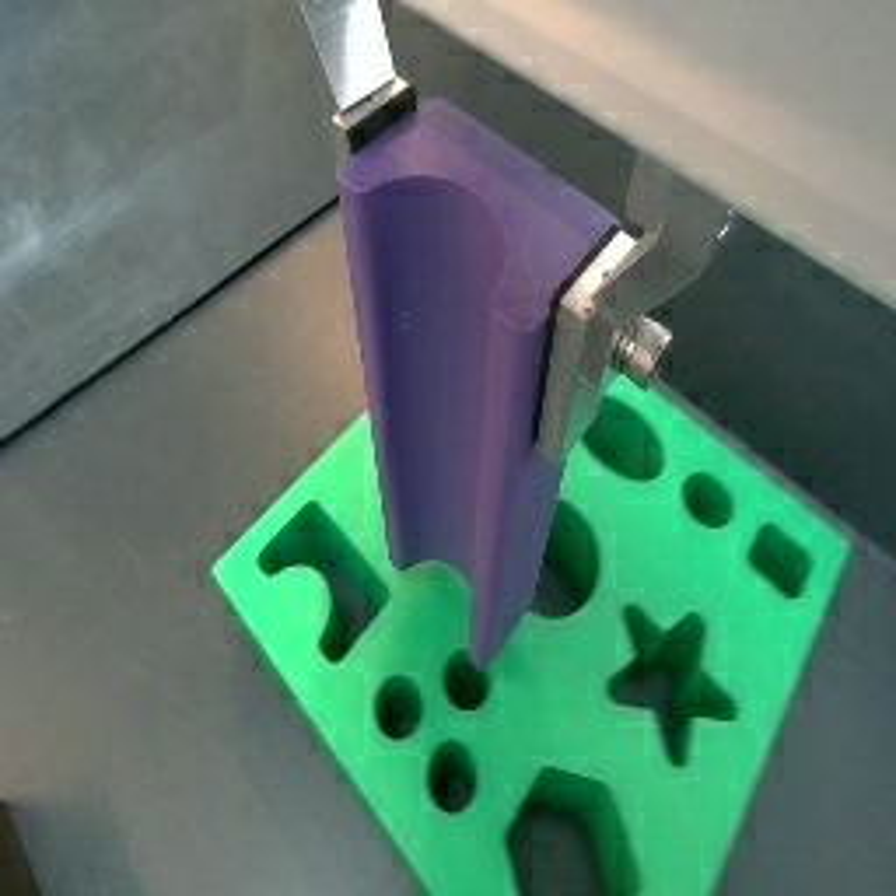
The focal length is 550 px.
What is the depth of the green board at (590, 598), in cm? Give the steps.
Actual size: about 23.6 cm
Endpoints: (376, 813), (737, 452)
Apparent size = sqrt((737 - 376)^2 + (813 - 452)^2) = 511 px
Distance = focal length * actual size / apparent size = 550 * 23.6 / 511 = 25.4 cm
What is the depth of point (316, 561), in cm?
31.7
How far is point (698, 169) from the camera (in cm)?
7.3
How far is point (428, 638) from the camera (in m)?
0.255
